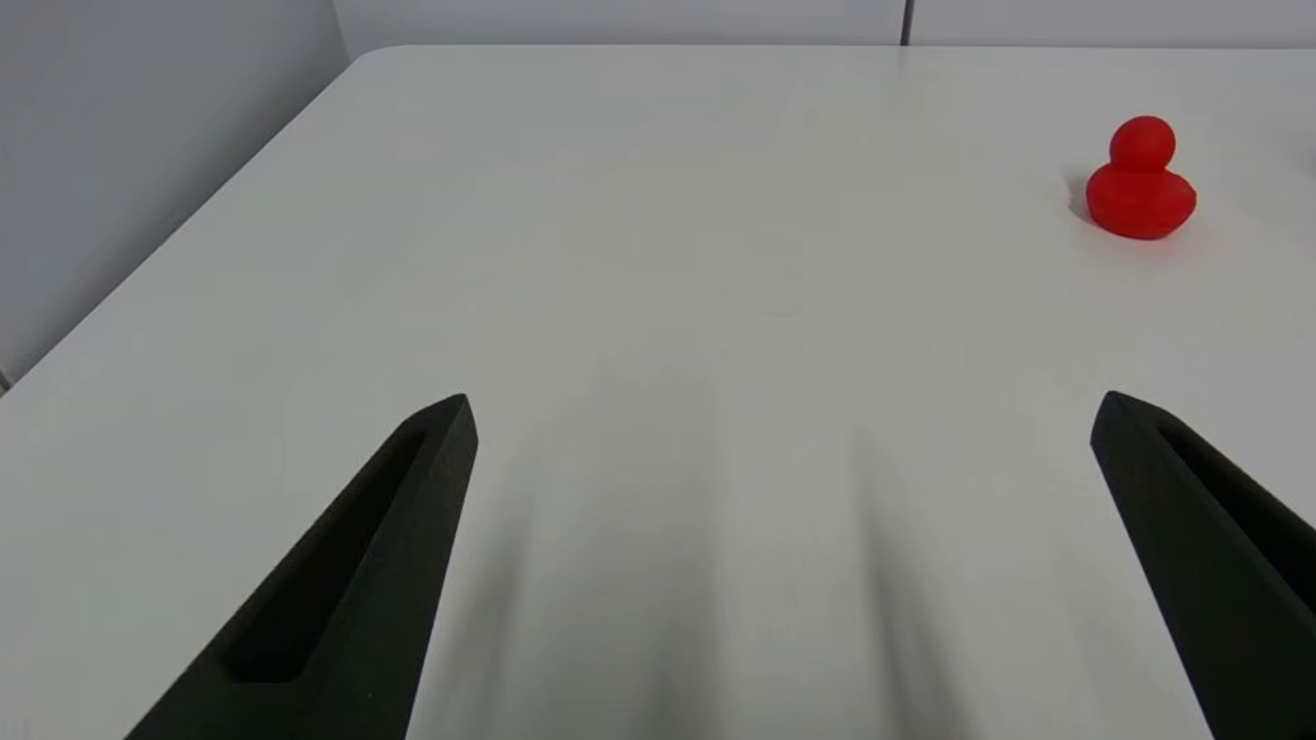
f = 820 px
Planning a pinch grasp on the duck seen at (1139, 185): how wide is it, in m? 0.043 metres
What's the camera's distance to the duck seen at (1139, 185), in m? 0.358 metres
